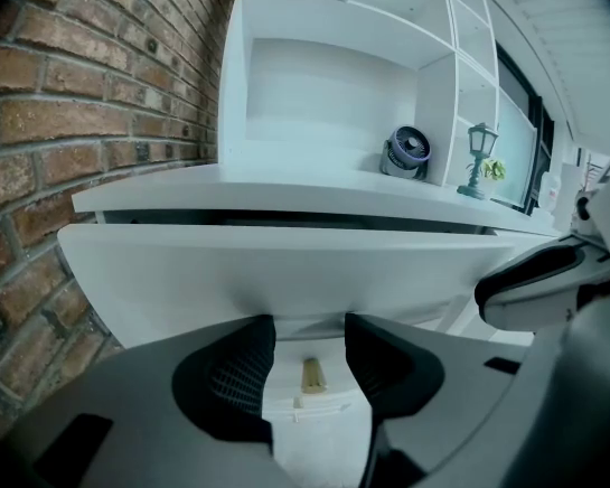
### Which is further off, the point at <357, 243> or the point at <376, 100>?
Of the point at <357, 243> and the point at <376, 100>, the camera is farther from the point at <376, 100>.

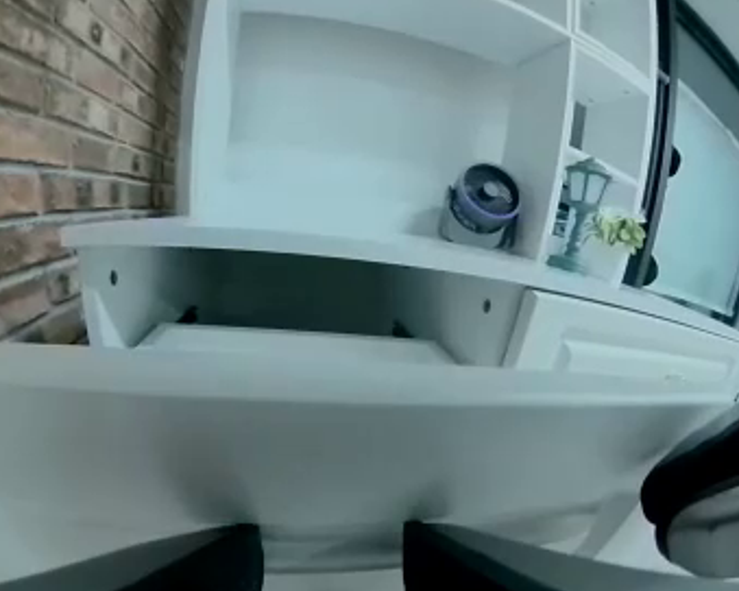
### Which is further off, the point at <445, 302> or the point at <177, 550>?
Of the point at <445, 302> and the point at <177, 550>, the camera is farther from the point at <445, 302>.

